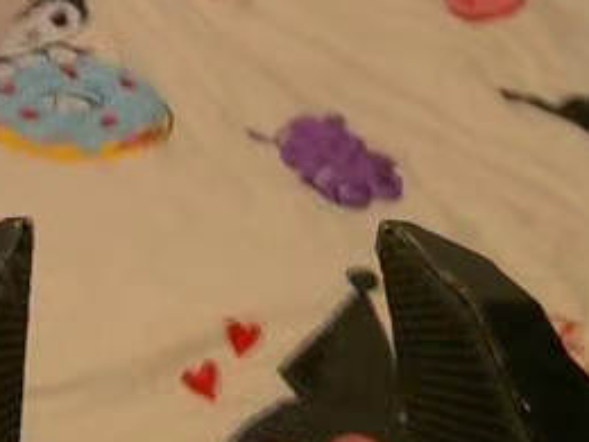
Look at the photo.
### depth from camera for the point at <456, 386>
Roughly 0.094 meters

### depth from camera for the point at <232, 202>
Roughly 0.609 meters

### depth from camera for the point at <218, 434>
Roughly 0.480 meters

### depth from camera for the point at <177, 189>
Roughly 0.608 meters

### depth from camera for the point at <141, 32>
Roughly 0.730 meters

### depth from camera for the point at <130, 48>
Roughly 0.709 meters

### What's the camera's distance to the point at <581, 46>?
Roughly 0.815 meters

